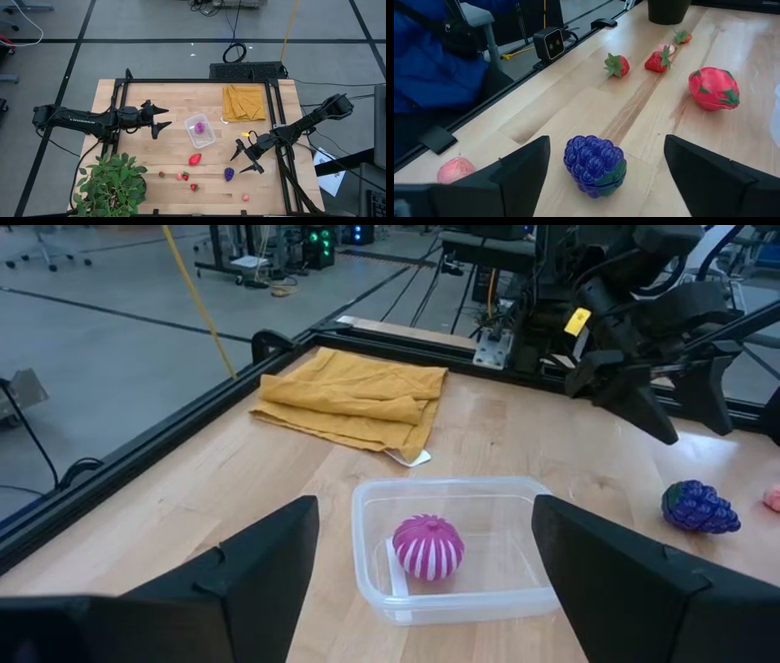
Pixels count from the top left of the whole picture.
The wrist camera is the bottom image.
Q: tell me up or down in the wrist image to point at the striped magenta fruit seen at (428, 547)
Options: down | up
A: down
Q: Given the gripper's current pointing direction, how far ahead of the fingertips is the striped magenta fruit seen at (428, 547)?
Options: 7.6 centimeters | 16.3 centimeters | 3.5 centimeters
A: 16.3 centimeters
